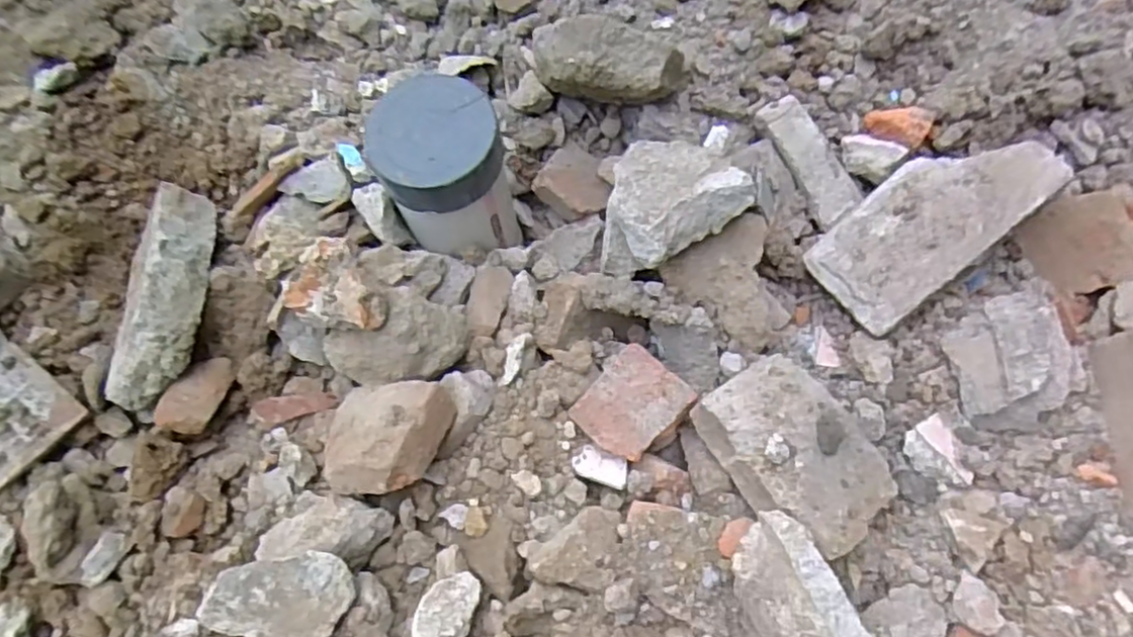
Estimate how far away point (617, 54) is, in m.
0.657
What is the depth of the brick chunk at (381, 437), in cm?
60.2
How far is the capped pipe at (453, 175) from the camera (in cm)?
68.5
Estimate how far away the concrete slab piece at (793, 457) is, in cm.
60.9
